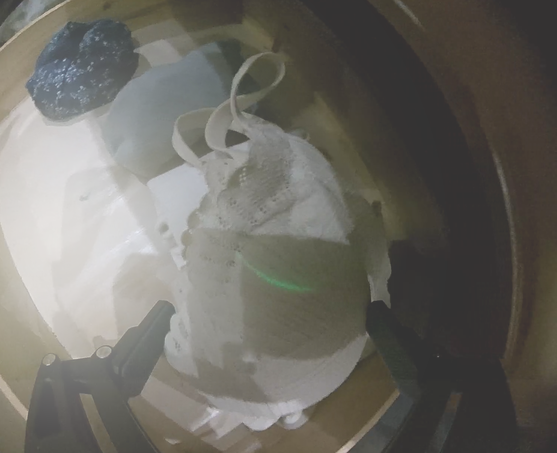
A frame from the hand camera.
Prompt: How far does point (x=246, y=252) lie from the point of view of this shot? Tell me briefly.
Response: Roughly 75 mm from the viewpoint.

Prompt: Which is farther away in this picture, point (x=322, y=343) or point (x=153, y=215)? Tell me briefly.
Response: Point (x=153, y=215), by depth.

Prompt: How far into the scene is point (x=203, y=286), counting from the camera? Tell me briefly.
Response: About 74 mm from the camera.

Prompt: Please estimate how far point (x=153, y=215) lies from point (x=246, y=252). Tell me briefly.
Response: Looks like 81 mm.

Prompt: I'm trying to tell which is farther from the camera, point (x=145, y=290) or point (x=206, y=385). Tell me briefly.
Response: It would be point (x=145, y=290).

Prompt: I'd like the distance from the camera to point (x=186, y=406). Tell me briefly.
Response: Estimated at 112 mm.

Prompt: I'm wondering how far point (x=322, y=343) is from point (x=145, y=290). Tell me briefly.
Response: That's roughly 103 mm.

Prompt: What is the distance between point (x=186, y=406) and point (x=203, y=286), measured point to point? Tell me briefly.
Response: About 116 mm, straight-line.

